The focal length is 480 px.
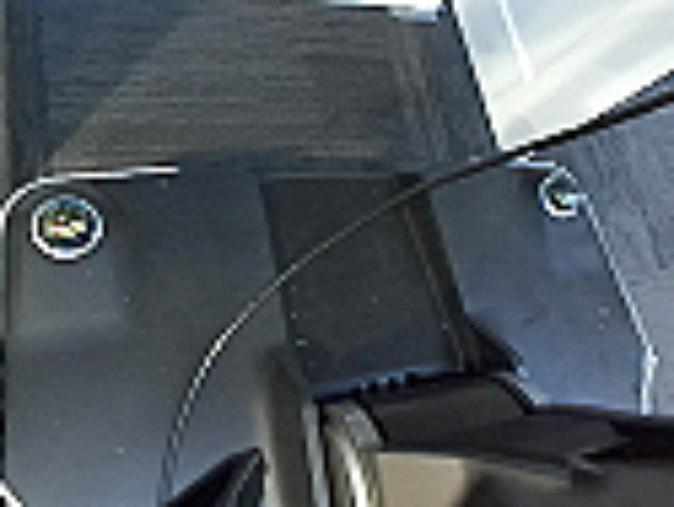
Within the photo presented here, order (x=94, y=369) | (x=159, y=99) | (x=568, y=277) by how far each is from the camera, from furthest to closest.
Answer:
(x=159, y=99)
(x=568, y=277)
(x=94, y=369)

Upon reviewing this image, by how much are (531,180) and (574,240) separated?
0.09 metres

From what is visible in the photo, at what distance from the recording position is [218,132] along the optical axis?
2.563 ft

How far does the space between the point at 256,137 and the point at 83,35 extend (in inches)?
11.88

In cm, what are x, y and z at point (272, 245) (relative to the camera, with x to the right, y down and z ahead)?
(-6.9, -0.8, 51.1)

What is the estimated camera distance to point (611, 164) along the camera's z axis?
3.488 feet

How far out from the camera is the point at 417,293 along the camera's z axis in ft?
1.76

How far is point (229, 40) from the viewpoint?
2.727ft

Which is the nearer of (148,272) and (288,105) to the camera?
(148,272)

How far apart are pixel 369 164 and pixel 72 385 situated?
62.3 centimetres

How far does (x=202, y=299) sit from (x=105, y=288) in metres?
0.08

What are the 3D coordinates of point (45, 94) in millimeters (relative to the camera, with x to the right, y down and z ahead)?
(-425, -232, 697)

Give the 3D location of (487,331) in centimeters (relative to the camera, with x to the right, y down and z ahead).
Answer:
(15.8, 8.2, 51.0)

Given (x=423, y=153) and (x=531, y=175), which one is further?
(x=423, y=153)

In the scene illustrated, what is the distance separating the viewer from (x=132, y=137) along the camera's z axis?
2.387 ft

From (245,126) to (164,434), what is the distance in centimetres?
55.5

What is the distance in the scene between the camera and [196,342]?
0.41 m

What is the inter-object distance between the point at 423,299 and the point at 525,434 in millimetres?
249

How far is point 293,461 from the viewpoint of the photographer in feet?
1.26

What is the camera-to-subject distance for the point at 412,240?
572 mm

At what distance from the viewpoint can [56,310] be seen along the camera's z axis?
382mm

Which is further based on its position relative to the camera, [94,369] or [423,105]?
[423,105]

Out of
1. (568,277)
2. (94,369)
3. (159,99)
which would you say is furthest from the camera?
(159,99)
